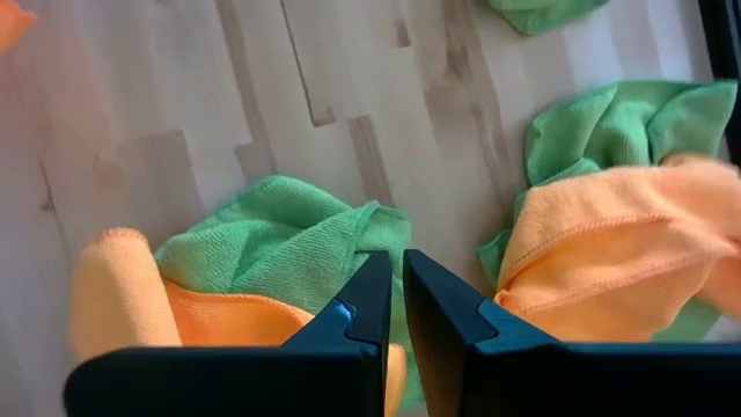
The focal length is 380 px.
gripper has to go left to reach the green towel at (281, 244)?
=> Yes
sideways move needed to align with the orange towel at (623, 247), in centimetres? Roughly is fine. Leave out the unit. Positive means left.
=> -15
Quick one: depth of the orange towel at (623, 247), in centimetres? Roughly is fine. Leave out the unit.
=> 24
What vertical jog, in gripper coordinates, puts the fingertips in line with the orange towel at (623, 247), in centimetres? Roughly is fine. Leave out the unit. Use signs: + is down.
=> 5
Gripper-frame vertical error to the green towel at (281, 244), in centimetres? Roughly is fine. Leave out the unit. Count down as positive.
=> 5
